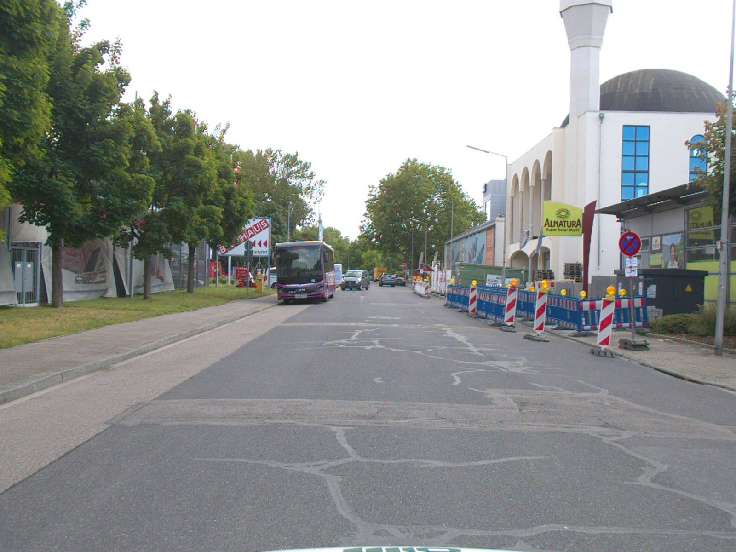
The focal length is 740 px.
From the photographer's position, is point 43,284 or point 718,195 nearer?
point 718,195

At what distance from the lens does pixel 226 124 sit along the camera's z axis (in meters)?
43.4

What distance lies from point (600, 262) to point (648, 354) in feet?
105

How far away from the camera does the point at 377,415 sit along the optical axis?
26.7 ft

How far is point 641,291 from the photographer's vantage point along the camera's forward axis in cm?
2628

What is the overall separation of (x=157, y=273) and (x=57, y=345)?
27.2 m

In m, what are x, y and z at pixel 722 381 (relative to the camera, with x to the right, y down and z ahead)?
(6.12, 1.74, 12.88)

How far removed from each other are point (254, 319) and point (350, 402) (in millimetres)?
17253

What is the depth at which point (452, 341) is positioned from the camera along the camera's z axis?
56.5ft

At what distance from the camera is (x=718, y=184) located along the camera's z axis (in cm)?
1860

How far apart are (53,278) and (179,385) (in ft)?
64.6

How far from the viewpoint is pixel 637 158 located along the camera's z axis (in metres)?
47.8

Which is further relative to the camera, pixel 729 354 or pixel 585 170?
pixel 585 170

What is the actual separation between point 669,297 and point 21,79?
70.0 feet

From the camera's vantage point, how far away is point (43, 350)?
13695mm

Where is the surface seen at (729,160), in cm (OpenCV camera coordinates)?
(819, -250, 1688)

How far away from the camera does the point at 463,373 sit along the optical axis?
1205cm

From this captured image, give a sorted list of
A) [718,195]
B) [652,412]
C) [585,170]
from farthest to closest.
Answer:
[585,170], [718,195], [652,412]

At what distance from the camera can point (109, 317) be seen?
21.5 meters

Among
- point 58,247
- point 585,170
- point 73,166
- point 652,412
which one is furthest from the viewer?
point 585,170

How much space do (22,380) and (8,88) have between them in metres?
6.02

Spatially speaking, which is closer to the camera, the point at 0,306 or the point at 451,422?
the point at 451,422

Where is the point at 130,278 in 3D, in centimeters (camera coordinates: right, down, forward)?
(-1172, 12, 3654)
